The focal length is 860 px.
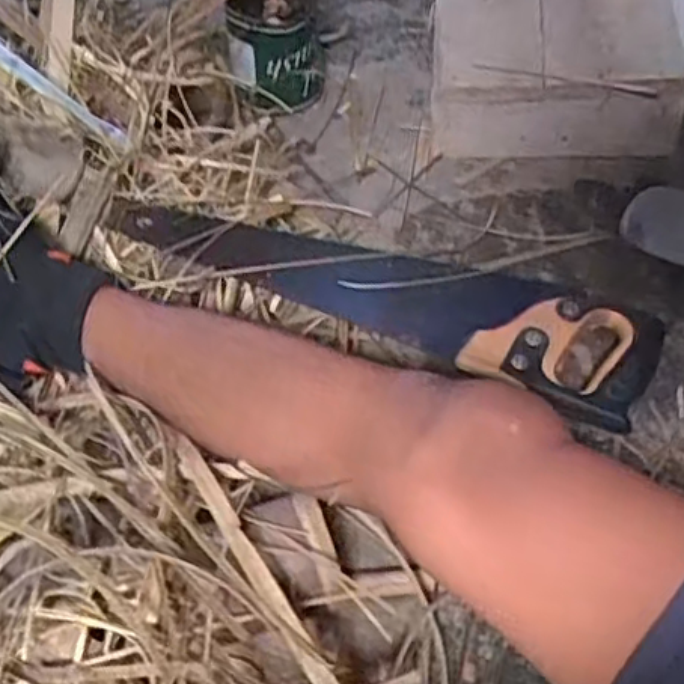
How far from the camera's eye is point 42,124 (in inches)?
29.38

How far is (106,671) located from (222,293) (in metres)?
0.32

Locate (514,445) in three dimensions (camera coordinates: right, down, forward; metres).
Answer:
(0.095, 0.057, 0.478)

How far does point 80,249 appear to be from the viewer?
2.402ft

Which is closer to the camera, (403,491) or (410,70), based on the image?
(403,491)

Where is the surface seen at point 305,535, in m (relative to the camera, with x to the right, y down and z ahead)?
(-0.024, 0.124, 0.553)

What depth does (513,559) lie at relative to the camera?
0.47m

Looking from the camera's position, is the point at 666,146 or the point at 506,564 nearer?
the point at 506,564

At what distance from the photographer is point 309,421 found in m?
0.55

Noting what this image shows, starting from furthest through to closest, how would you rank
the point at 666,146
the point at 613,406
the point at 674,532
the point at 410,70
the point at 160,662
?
the point at 410,70 → the point at 666,146 → the point at 613,406 → the point at 160,662 → the point at 674,532

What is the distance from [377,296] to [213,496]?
0.752 feet

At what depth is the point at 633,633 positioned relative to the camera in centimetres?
45.0

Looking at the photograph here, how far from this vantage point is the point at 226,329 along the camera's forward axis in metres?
0.61

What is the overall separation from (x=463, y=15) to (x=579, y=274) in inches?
11.93

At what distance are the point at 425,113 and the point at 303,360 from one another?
1.305 ft

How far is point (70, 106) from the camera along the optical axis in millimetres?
740

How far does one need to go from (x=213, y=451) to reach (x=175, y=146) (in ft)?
0.94

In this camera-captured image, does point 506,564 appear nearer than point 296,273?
Yes

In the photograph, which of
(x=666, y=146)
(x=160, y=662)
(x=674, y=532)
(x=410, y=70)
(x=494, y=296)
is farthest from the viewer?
(x=410, y=70)

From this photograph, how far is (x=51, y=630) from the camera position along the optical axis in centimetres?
52.4

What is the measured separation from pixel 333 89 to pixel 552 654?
65.1 cm

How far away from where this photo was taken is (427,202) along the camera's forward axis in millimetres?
828

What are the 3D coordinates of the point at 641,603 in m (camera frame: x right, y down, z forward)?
(0.153, 0.134, 0.448)
